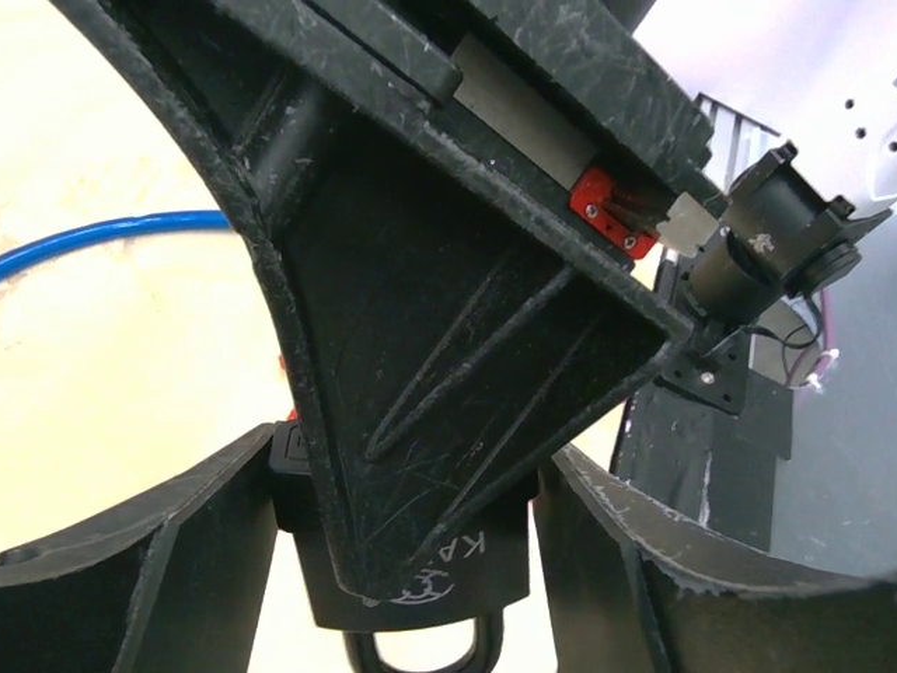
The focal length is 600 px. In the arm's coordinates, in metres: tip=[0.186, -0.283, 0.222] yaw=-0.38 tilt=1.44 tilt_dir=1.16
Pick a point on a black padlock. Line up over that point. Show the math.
Black padlock: at (473, 581)
Where the gripper would land: (407, 440)
Gap right in the picture: about 0.014 m
Gap up in the picture: about -0.033 m
Picture right, in the arm's axes = (cos(yaw), sin(yaw)) = (cos(-0.38), sin(-0.38)) = (0.929, -0.371)
Picture up, in the arm's axes = (-sin(yaw), cos(yaw)) = (0.371, 0.929)
Move = gap right * picture right + gap up * picture up = 0.014 * (0.929, -0.371) + (-0.033) * (0.371, 0.929) = (0.001, -0.036) m
Target = tip + move = (0.186, -0.283) + (0.001, -0.036) = (0.187, -0.319) m
Length of the move = sqrt(0.001^2 + (-0.036)^2) = 0.036 m
Lined up before moving (within 0.02 m)? 0.036 >= 0.02, so no
